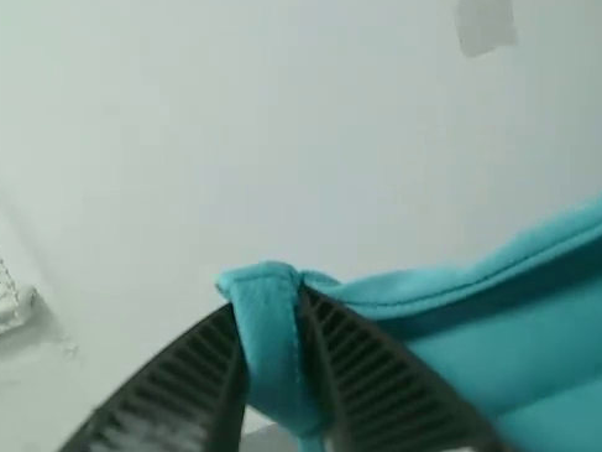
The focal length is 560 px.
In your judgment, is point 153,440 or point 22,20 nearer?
point 153,440

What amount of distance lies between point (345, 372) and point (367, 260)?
534 millimetres

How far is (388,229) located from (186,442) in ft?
1.80

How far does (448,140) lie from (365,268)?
0.17 meters

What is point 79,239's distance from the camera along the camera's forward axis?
58.8cm

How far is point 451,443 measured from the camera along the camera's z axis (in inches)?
3.29

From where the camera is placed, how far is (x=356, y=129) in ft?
1.92

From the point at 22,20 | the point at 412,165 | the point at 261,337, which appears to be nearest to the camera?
the point at 261,337

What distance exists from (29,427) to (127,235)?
25.7cm

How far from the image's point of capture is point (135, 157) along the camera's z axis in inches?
22.42

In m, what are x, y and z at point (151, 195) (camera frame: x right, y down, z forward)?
(-0.155, -0.032, 0.583)

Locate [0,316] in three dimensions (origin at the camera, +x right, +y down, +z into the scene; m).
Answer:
(-0.311, 0.093, 0.593)

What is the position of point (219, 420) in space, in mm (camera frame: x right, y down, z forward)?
(-13, 31, 92)

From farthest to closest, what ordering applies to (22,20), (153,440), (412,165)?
(412,165) > (22,20) > (153,440)

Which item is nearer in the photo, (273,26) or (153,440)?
(153,440)

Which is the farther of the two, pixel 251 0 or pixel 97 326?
pixel 97 326

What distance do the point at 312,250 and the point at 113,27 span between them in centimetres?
30.2

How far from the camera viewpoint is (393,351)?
0.10 metres

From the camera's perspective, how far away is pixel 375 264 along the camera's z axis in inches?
24.96

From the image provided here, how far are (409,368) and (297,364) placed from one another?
32 millimetres

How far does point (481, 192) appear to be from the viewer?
62.0cm

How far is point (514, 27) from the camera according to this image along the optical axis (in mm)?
572

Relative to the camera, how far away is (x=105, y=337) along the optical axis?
625 millimetres
